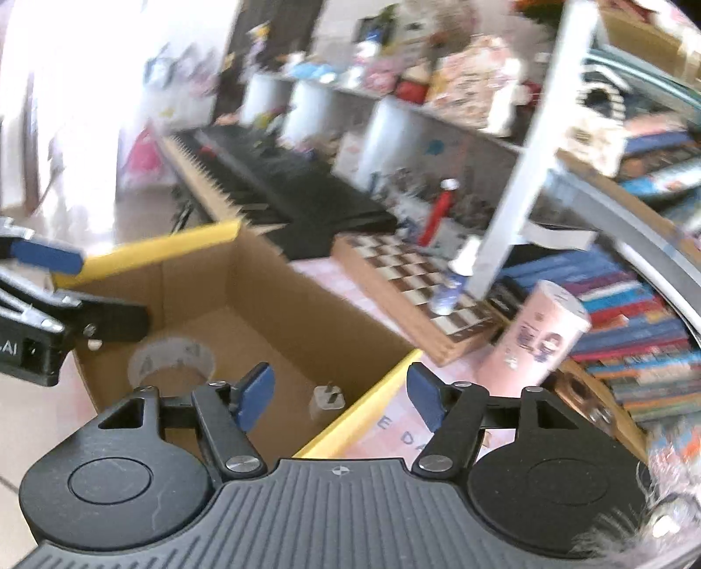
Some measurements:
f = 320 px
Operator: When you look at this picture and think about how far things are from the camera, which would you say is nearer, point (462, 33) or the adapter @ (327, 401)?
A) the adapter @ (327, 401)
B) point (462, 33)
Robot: A) the adapter @ (327, 401)
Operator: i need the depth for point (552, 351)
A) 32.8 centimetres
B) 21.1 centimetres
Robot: A) 32.8 centimetres
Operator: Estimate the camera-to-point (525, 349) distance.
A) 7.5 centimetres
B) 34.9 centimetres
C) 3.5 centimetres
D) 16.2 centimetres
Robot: B) 34.9 centimetres
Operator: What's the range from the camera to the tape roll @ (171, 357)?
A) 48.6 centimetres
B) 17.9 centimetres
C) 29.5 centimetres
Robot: C) 29.5 centimetres
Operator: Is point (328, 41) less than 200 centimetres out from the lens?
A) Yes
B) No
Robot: A) Yes
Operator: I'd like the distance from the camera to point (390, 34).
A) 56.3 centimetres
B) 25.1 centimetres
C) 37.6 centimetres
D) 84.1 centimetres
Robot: D) 84.1 centimetres
